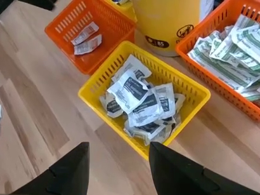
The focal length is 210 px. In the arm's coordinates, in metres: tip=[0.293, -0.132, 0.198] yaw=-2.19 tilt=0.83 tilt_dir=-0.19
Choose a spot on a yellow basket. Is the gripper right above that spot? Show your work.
Yellow basket: at (194, 95)
Where the gripper would land: (171, 179)
Error right in the picture ≈ 0.045 m
Error up in the picture ≈ 0.104 m
Picture right, in the arm's axes = (cos(yaw), sin(yaw)) = (cos(-2.19), sin(-2.19)) = (-0.580, -0.814)
Picture up, in the arm's axes = (-sin(yaw), cos(yaw)) = (0.814, -0.580)
Move = error right × picture right + error up × picture up = 0.045 × (-0.580, -0.814) + 0.104 × (0.814, -0.580) = (0.059, -0.097) m
Target = tip + move = (0.293, -0.132) + (0.059, -0.097) = (0.352, -0.229) m
Length of the move = √(0.059² + (-0.097)²) = 0.114 m
Lined up (within 0.02 m)? 0.114 ≥ 0.02, so no
